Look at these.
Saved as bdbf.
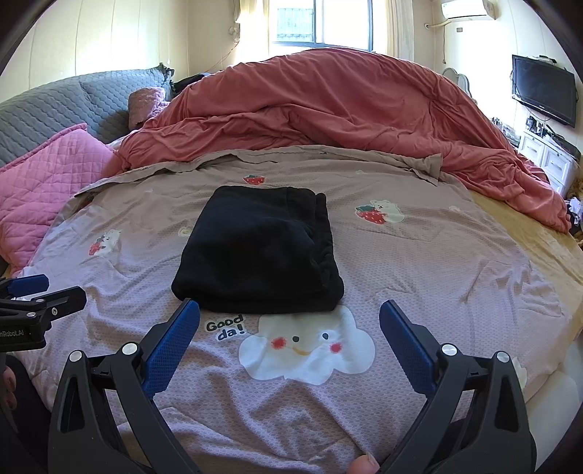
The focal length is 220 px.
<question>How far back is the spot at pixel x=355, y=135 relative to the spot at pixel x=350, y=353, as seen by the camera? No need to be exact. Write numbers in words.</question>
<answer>four hundred twelve millimetres</answer>
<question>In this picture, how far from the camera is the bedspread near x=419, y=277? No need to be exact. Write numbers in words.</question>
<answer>two hundred seventy-five millimetres</answer>
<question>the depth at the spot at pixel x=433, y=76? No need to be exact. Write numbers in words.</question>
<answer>five hundred sixty-three millimetres</answer>
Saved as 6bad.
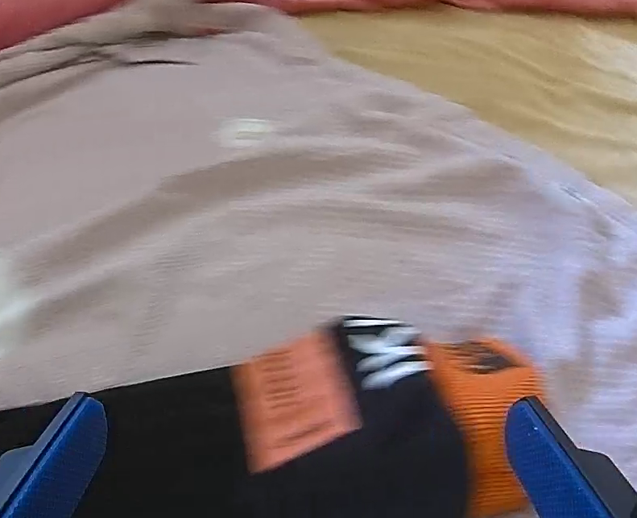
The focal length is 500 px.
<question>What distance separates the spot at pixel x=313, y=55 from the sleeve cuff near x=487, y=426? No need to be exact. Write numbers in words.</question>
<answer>three hundred thirty-five millimetres</answer>
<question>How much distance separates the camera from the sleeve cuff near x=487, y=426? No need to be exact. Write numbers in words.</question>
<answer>one hundred sixty-one millimetres</answer>
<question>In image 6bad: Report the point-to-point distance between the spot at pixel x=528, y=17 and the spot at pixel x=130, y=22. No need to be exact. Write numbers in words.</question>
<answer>four hundred thirty-eight millimetres</answer>
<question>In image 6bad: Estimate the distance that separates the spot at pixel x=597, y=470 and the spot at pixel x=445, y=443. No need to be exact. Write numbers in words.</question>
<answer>eighty-three millimetres</answer>
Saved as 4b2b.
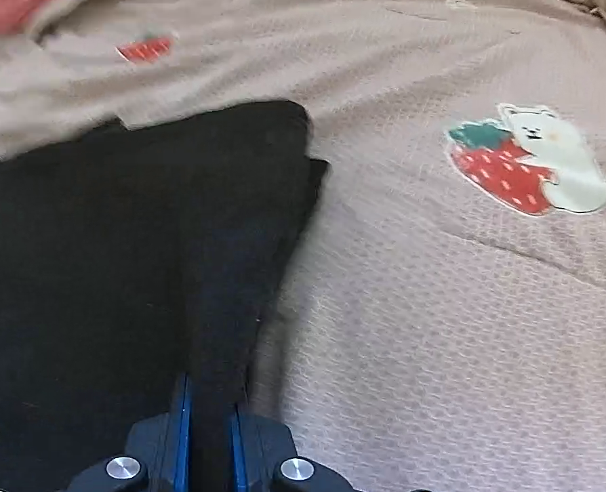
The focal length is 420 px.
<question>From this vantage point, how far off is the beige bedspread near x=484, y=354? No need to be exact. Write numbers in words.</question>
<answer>one hundred forty-nine millimetres</answer>
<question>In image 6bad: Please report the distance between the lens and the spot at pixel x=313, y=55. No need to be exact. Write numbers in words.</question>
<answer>three hundred ninety-five millimetres</answer>
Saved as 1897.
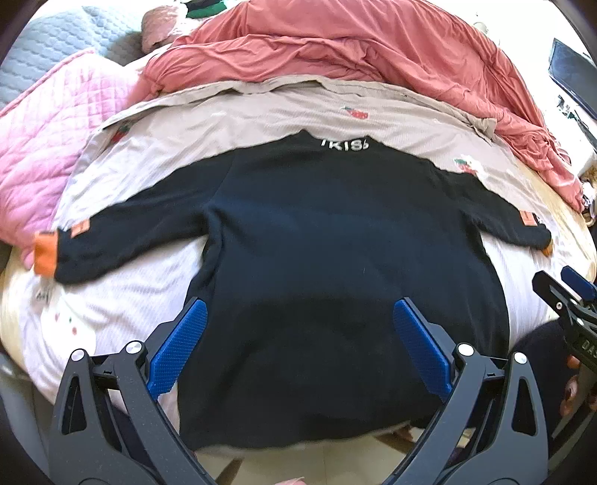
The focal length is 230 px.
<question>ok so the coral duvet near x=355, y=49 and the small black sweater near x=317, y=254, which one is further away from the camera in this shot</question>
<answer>the coral duvet</answer>
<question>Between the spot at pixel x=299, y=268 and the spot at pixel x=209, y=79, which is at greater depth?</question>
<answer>the spot at pixel x=209, y=79</answer>
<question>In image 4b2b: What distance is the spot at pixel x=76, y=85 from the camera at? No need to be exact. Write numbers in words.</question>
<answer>two hundred ninety-seven millimetres</answer>
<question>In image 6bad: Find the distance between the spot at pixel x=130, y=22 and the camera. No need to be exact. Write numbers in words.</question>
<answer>four hundred eighteen millimetres</answer>
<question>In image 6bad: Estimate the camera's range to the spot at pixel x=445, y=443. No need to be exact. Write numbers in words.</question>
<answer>one hundred fifty-five millimetres</answer>
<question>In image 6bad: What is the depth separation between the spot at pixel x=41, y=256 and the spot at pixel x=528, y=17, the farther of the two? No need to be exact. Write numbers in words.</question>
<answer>two hundred forty-four millimetres</answer>
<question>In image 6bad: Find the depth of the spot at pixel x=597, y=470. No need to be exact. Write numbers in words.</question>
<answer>seventy-five millimetres</answer>
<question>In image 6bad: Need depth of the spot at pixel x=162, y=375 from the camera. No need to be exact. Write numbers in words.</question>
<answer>two hundred seven millimetres</answer>
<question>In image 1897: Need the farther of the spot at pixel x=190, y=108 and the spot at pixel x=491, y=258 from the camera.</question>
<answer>the spot at pixel x=190, y=108</answer>
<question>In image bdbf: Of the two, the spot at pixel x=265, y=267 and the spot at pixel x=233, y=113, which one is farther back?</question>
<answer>the spot at pixel x=233, y=113</answer>
